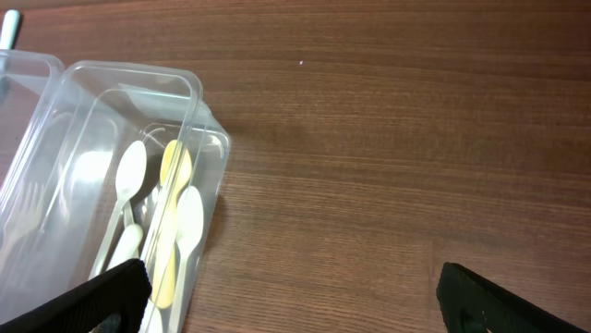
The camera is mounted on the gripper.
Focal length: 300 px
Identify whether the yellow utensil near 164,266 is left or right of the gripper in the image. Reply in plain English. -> Relative to the end effector, the yellow utensil near 164,266 falls on the left.
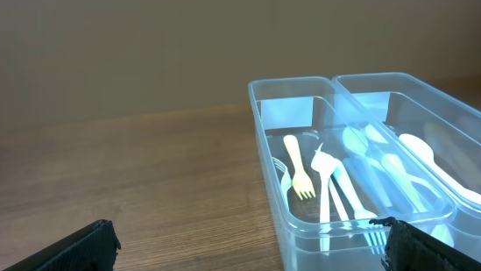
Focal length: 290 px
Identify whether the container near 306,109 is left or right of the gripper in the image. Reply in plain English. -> Relative to the end effector, the container near 306,109 falls on the right.
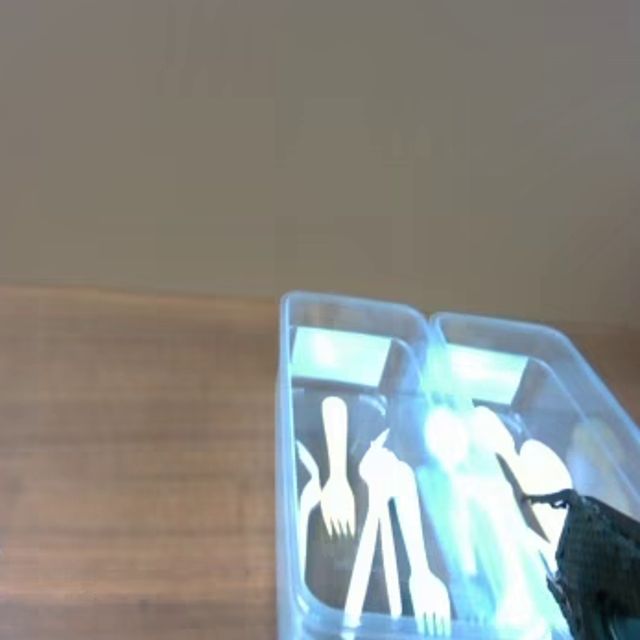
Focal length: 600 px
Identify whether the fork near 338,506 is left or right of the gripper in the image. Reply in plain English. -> Relative to the end effector, the fork near 338,506 falls on the right.
